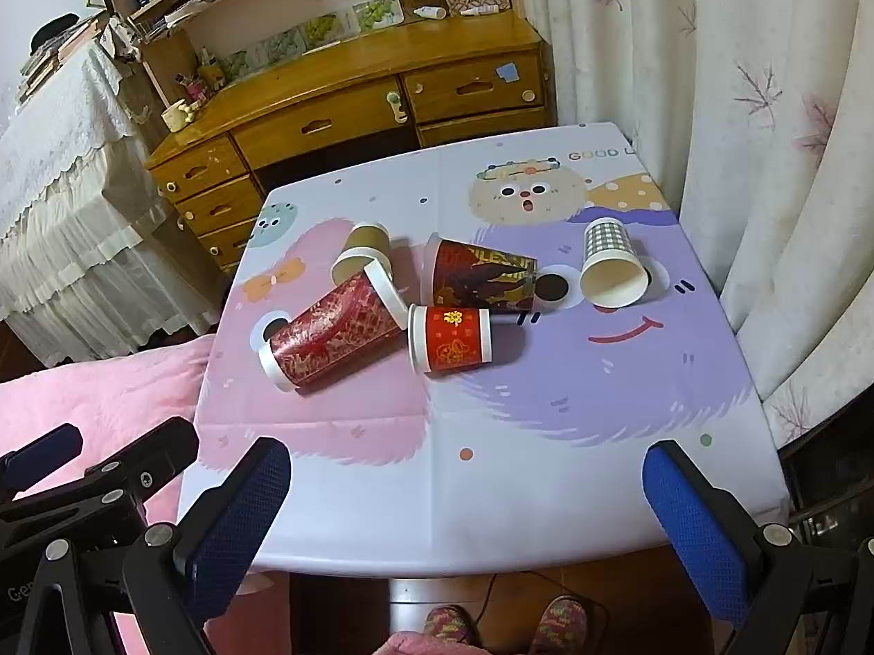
<question>Which direction, left or right, would the checked white cup at column 613, row 264 need to go to end up on the other side of the small red cup at column 453, row 340 as seen by the camera?
a. left b. right</question>
<answer>a</answer>
<question>For a viewer looking at a mirror reflection of this photo, which item sits on the left-hand side, the tall red patterned cup at column 335, row 340 or the dark printed cup at column 484, row 274?
a. the dark printed cup b. the tall red patterned cup</question>
<answer>a</answer>
<question>Would nudging the checked white cup at column 613, row 264 rightward in the camera's view give it more room from the small red cup at column 453, row 340?
a. yes b. no</question>
<answer>a</answer>
<question>To line the tall red patterned cup at column 335, row 340 up horizontally with the dark printed cup at column 484, row 274 in the image, which way should it not slide, left or right?
a. left b. right</question>
<answer>a</answer>
